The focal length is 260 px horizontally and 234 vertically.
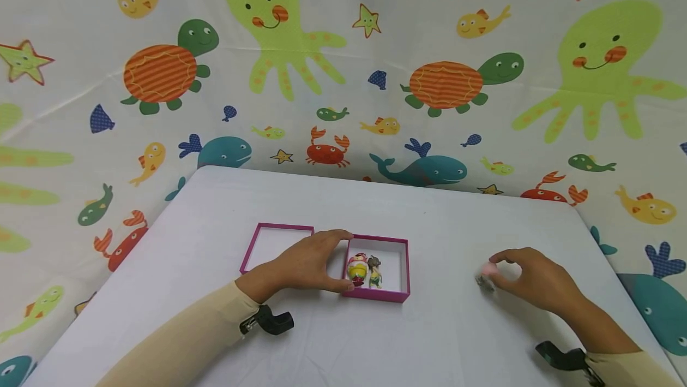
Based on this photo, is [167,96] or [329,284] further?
[167,96]

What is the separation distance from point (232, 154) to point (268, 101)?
8.25 inches

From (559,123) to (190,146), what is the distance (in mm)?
859

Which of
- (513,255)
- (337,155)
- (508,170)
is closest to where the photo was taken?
(513,255)

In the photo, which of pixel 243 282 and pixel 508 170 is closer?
pixel 243 282

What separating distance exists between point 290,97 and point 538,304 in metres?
0.681

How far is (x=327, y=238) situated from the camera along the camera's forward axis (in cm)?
45.0

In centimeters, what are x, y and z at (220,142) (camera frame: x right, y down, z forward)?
(-33.6, -15.3, 70.8)

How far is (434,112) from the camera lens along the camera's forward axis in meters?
0.587

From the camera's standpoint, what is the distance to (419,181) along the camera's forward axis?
789mm

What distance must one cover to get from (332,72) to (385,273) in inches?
19.91

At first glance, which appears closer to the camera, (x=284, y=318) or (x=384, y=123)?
(x=284, y=318)

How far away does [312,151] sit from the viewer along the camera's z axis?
0.782 m

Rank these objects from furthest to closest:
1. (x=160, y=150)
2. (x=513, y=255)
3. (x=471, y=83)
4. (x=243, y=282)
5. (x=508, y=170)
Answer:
(x=508, y=170) > (x=160, y=150) > (x=471, y=83) > (x=513, y=255) > (x=243, y=282)

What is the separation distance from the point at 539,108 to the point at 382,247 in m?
0.458

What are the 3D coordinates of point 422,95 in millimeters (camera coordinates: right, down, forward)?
(177, -241, 564)

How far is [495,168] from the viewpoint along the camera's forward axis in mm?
654

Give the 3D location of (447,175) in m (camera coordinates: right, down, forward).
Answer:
(0.298, -0.057, 0.724)

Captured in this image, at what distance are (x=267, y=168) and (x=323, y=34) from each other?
43.5cm

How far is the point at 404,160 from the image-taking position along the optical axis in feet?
2.405

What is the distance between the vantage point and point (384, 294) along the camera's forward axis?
0.463 meters

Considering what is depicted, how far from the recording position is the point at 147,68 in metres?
0.497

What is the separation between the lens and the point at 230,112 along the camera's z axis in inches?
25.72
